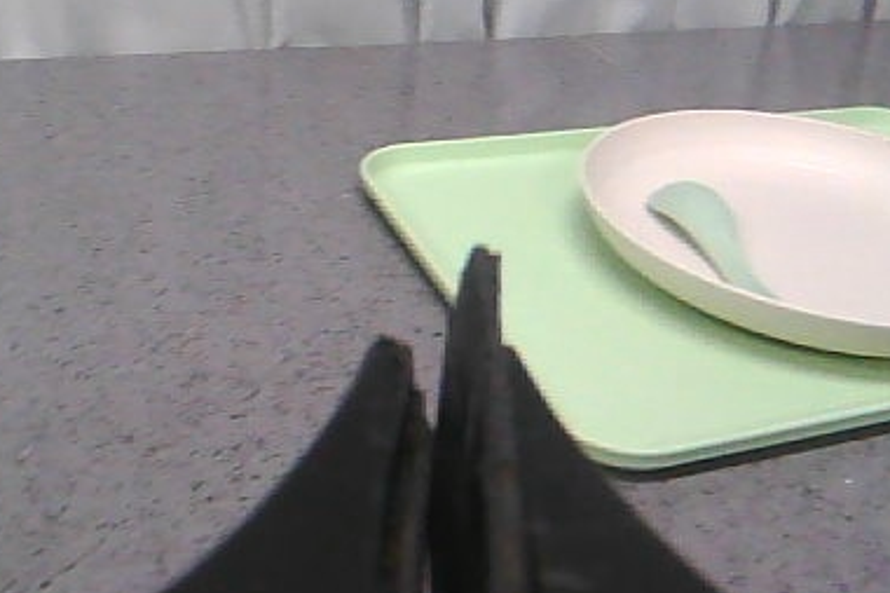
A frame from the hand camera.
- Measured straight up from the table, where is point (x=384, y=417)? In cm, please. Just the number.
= 19.6
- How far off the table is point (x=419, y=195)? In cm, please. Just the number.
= 0.0
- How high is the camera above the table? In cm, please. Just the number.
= 25.8
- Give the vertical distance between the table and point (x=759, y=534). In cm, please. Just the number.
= 0.0
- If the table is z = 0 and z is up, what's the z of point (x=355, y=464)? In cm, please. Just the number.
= 19.8
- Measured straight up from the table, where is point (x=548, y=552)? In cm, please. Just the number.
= 20.3
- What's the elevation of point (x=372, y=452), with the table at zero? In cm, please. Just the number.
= 19.8
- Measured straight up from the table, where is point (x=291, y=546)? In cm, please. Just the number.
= 20.2
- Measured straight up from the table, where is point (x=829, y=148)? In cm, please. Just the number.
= 2.2
